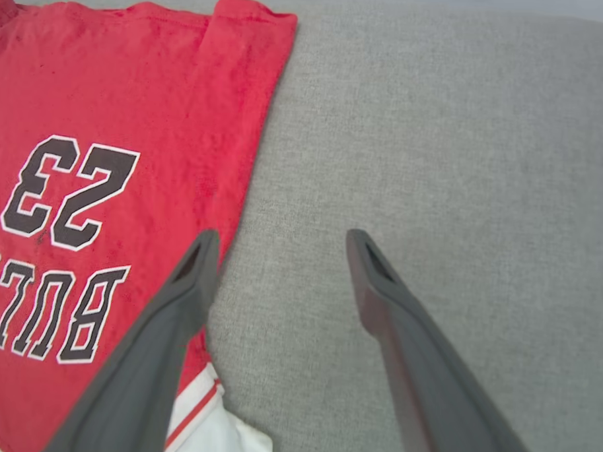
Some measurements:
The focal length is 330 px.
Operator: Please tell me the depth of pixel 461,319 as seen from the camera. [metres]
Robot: 0.203 metres.
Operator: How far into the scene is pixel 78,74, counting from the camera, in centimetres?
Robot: 26.9 centimetres.
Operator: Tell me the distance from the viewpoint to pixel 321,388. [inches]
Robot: 7.7 inches.
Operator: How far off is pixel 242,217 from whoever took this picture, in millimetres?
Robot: 223 millimetres.
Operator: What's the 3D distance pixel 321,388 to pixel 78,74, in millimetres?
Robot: 325 millimetres.
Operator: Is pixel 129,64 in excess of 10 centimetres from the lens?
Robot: Yes.
